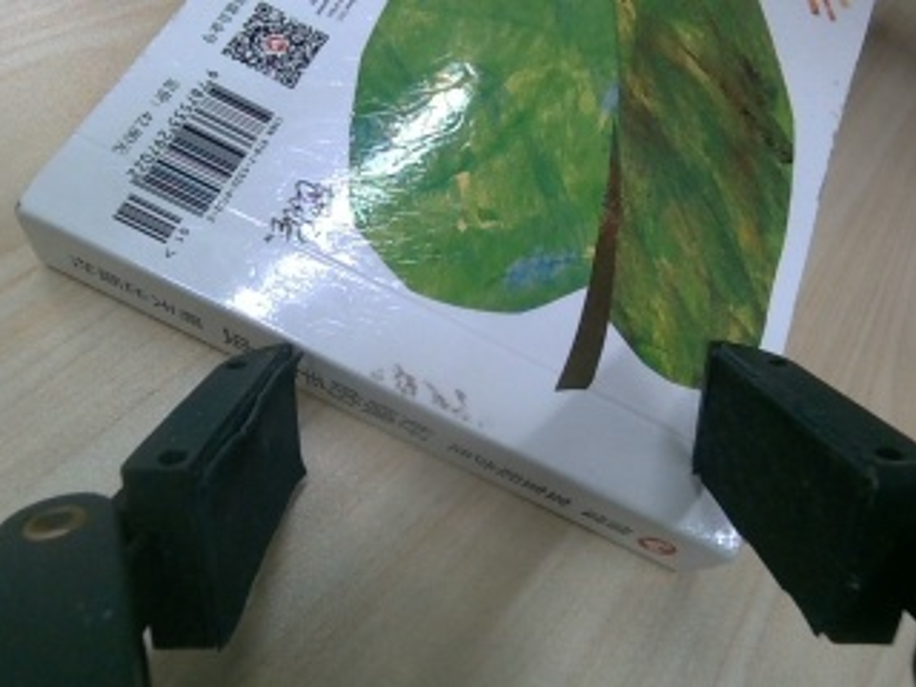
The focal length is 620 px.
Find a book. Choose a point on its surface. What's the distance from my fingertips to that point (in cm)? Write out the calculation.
Where the fingertips would meet: pixel (494, 379), depth ≈ 11.2 cm
Book: pixel (473, 193), depth ≈ 12.1 cm
Ahead = object depth - fingertip depth = 12.1 - 11.2 = 0.9 cm
Right of the fingertips ≈ -0.3 cm
Down from the fingertips ≈ -3.6 cm
Straight-line distance = √(ahead² + right² + down²) = √(0.9² + (-0.3)² + (-3.6)²) = 3.7 cm
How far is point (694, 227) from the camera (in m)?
0.13
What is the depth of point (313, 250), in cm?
10.8
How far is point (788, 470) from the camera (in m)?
0.07
